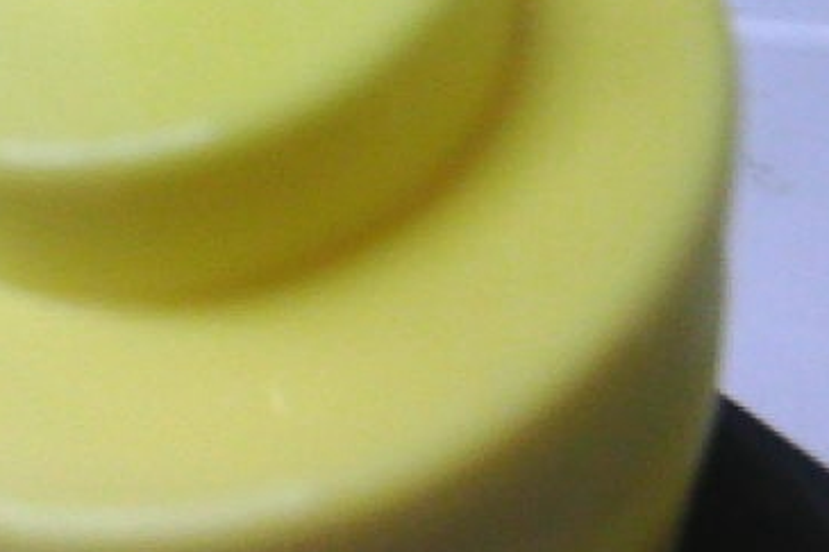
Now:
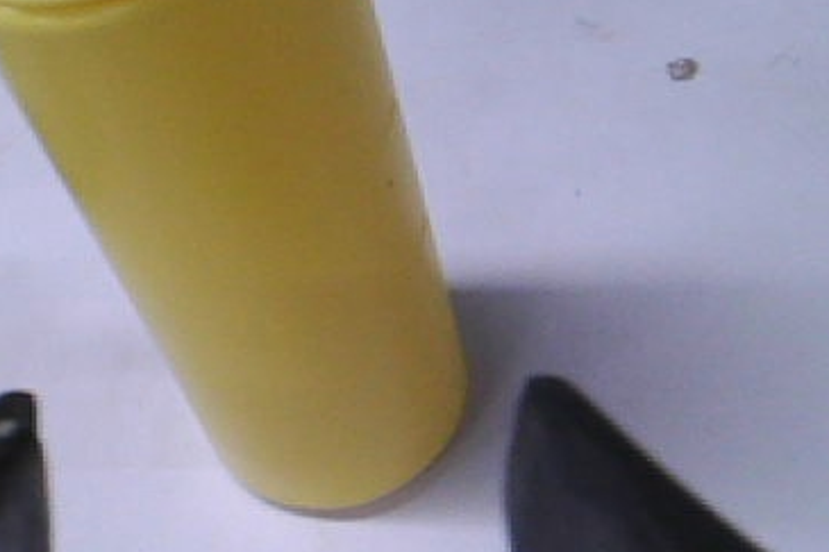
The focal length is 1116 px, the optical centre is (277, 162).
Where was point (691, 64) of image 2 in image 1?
out of view
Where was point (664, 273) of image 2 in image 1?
out of view
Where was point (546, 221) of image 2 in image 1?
hidden
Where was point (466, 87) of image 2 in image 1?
hidden
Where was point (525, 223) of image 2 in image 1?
hidden
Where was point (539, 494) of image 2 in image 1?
on the gripper
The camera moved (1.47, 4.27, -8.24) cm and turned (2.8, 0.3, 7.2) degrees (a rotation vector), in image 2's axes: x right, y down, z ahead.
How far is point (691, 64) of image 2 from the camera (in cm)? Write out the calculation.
Match in image 1: out of view, so can't triangulate
Depth by eye ≈ 32.6 cm
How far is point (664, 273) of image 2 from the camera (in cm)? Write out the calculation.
Match in image 1: out of view, so can't triangulate
Depth by eye ≈ 27.9 cm
